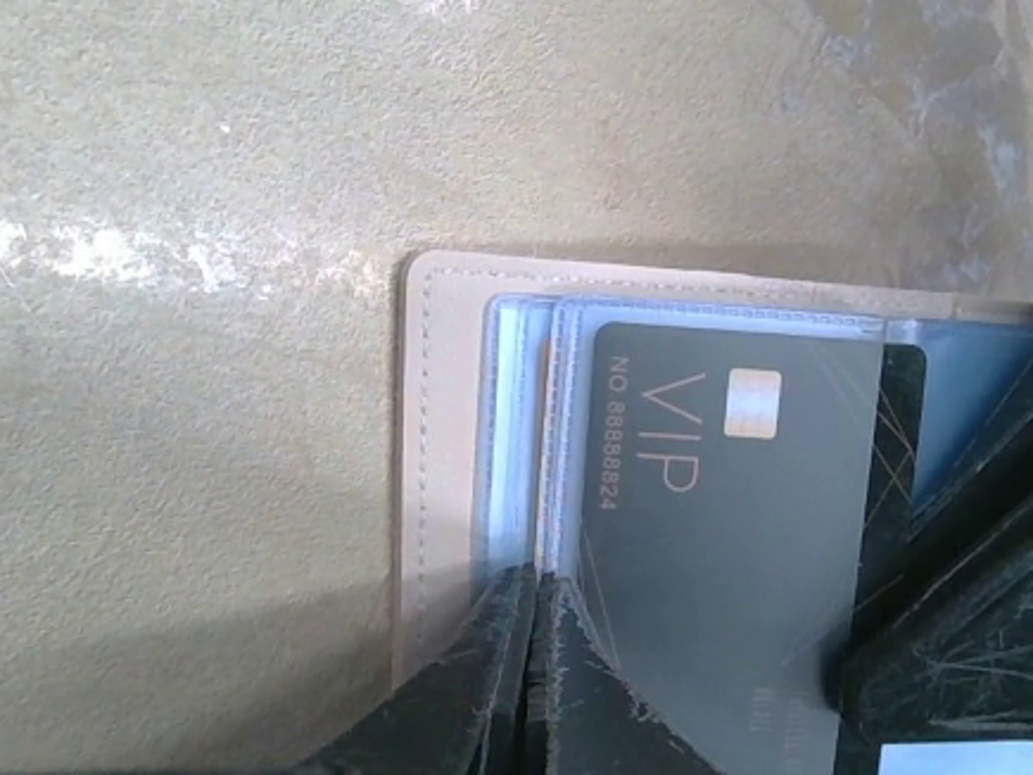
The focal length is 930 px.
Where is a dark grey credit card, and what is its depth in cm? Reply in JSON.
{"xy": [744, 450], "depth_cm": 14.9}
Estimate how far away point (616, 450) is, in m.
0.15
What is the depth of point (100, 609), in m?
0.12
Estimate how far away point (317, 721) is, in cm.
13.6
